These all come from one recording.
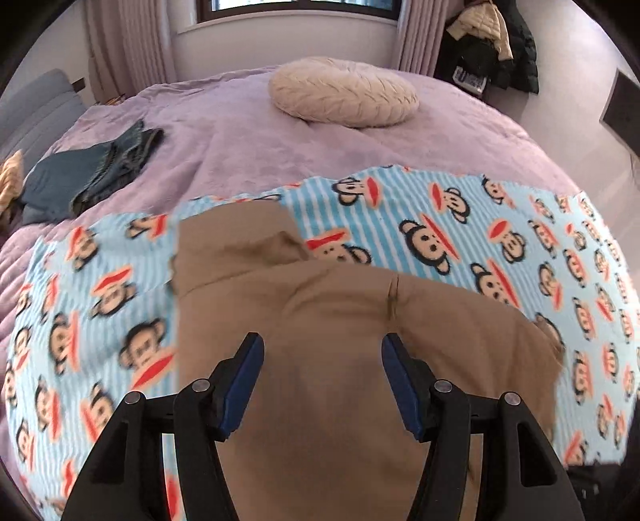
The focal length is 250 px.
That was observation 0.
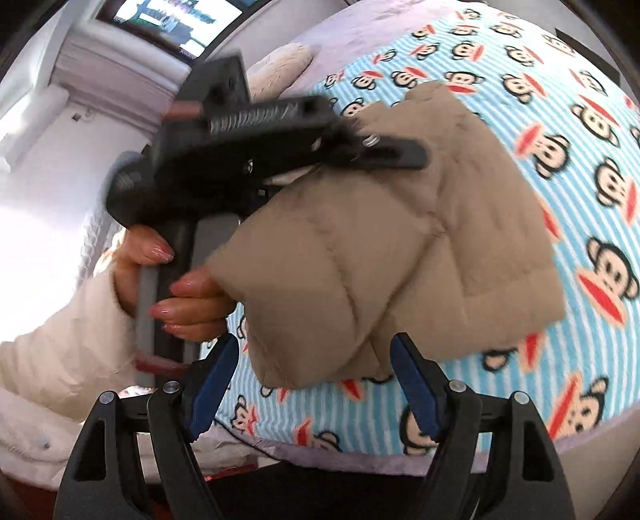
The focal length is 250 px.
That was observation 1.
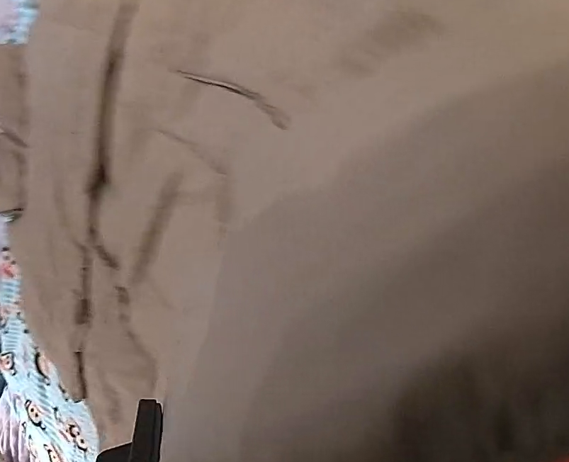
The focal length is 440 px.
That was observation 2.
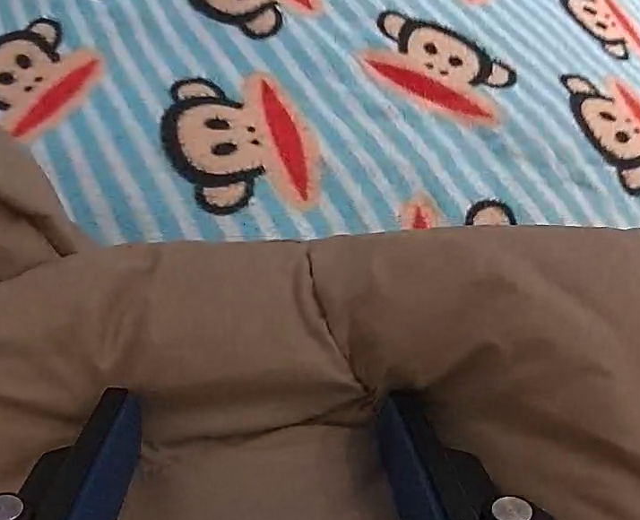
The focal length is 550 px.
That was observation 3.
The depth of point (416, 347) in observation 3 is 11.9 centimeters.
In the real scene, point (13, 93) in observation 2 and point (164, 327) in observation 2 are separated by 32.4 centimeters, point to point.
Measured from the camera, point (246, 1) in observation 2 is 17.6 centimeters away.
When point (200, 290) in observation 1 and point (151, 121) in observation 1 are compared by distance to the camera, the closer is point (200, 290) in observation 1.
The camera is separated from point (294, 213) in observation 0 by 28.5 centimeters.
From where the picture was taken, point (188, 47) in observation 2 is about 20.8 centimeters away.
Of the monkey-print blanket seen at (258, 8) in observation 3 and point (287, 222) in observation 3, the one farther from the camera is the monkey-print blanket seen at (258, 8) in observation 3.
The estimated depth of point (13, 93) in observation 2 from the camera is 38.3 centimeters.
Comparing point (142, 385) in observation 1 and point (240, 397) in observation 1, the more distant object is point (240, 397) in observation 1.
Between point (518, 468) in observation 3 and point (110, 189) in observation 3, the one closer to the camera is point (518, 468) in observation 3.
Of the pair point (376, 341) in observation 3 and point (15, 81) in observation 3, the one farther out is point (15, 81) in observation 3.
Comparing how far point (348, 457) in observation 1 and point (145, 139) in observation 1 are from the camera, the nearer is point (348, 457) in observation 1.
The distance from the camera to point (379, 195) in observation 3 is 24.2 centimeters.
